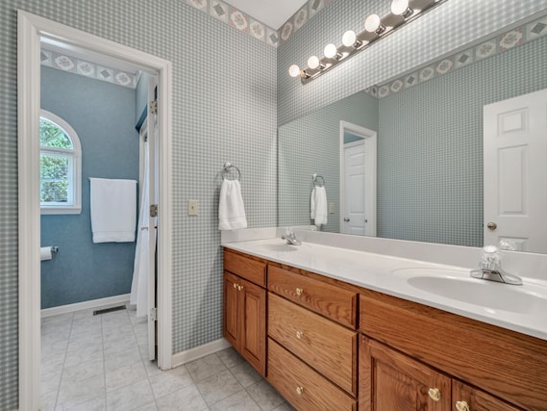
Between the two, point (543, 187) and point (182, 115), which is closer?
point (543, 187)

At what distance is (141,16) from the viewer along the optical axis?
154 centimetres

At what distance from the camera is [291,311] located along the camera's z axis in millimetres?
1205

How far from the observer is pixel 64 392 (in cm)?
143

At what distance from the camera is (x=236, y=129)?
75.7 inches

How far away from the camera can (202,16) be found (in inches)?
69.5

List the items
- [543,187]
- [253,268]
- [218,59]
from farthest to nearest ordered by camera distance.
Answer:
[218,59], [253,268], [543,187]

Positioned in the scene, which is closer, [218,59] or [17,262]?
[17,262]

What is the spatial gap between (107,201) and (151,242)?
1477 millimetres

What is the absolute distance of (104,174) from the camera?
2800 mm

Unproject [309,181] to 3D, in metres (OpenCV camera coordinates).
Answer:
(0.27, -0.18, 1.91)

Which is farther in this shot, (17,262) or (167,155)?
(167,155)

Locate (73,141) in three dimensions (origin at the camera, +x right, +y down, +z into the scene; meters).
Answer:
(-2.09, -0.67, 2.65)

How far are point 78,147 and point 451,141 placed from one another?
10.7 ft

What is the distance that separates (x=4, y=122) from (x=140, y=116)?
1.47 m

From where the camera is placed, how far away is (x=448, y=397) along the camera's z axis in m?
0.67

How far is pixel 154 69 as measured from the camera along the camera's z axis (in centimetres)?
161

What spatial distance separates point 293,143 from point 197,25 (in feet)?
3.48

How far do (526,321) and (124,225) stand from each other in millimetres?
3208

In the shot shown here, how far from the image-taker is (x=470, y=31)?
108 cm

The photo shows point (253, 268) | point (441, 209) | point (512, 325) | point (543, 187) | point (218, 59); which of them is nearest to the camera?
point (512, 325)

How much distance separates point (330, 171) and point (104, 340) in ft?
7.17

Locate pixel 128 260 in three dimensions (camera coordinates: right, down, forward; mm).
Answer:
(-1668, 631, 2908)
